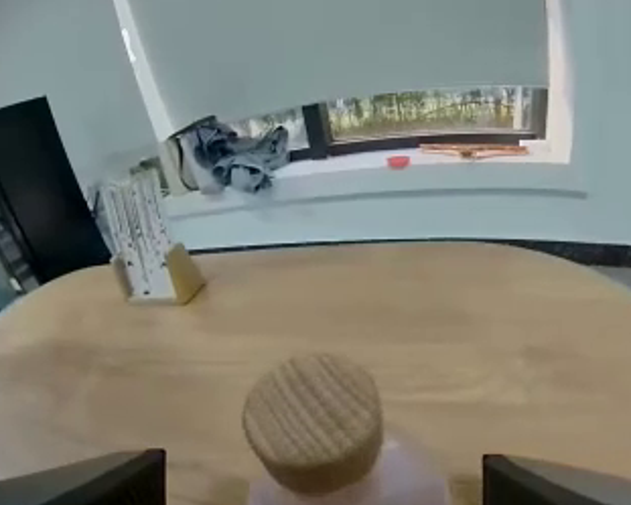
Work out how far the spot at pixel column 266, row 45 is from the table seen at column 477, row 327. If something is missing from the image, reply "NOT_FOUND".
Roughly 1.365 meters
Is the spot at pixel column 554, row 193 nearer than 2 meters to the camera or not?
Yep
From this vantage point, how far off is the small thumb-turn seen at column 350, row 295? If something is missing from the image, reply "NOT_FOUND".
NOT_FOUND
